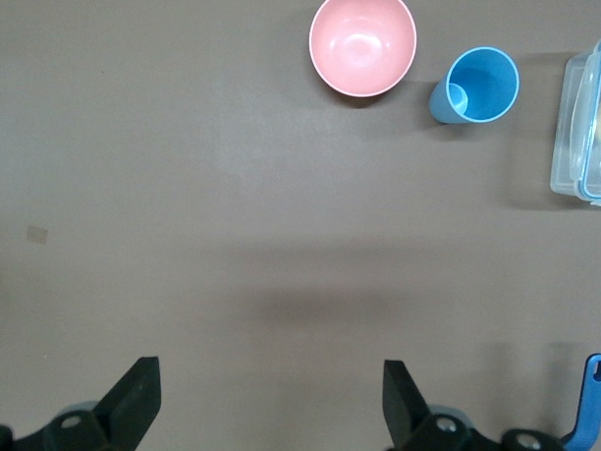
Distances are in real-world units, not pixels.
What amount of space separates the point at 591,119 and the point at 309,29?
37.7 cm

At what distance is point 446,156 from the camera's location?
546 mm

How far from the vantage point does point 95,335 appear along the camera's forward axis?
58.6cm

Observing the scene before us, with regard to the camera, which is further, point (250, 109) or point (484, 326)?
point (484, 326)

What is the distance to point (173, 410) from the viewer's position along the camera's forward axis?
600 millimetres

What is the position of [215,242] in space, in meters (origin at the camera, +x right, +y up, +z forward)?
(-0.126, -0.025, 0.565)

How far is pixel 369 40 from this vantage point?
513 mm

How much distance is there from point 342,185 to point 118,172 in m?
0.328

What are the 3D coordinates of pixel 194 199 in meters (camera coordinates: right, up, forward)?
(-0.155, 0.037, 0.558)

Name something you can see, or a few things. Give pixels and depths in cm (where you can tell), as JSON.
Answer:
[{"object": "clear container", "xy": [582, 130]}, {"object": "pink bowl", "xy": [362, 42], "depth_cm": 51.5}, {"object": "blue cup", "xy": [473, 85], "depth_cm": 50.4}]

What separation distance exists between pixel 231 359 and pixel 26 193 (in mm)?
396

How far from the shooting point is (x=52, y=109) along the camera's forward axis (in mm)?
544

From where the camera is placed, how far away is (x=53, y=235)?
1.859 ft

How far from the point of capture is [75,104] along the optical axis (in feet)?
1.781

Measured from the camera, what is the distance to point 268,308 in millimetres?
576

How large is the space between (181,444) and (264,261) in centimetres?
33.5

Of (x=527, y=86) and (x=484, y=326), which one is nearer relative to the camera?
(x=527, y=86)
